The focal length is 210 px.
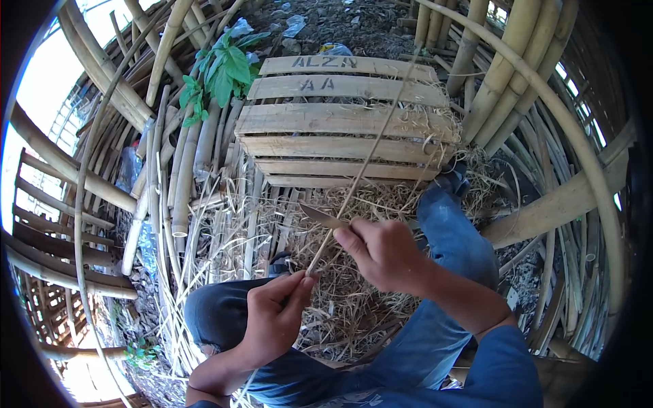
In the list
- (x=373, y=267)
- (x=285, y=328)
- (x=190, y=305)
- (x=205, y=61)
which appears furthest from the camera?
(x=205, y=61)

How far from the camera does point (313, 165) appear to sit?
2.062ft

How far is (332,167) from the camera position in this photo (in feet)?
2.12

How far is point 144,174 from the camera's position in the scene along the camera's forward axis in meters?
0.80

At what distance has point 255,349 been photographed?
17.7cm

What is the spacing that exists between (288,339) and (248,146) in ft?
1.63

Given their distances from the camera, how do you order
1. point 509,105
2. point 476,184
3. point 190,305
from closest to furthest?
point 190,305, point 509,105, point 476,184

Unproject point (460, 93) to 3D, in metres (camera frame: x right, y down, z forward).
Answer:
(0.888, -0.661, 1.010)

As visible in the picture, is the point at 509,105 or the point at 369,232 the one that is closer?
the point at 369,232

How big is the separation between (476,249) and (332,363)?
513mm

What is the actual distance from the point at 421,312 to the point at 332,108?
0.52m

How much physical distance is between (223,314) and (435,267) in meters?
0.33

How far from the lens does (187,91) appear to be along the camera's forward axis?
0.82 meters

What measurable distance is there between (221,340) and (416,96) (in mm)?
716

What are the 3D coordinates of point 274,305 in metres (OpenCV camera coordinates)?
(-0.053, 0.122, 0.204)

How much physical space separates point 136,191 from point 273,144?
2.896 ft

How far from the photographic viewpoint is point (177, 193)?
28.91 inches

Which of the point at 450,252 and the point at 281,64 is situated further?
the point at 281,64

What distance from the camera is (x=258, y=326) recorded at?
0.611ft

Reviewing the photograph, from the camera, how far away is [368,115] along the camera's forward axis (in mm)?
487

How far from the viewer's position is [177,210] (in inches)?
27.61

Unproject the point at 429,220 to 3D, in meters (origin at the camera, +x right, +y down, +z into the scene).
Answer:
(0.301, 0.071, 0.528)

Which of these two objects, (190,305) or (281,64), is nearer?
(190,305)
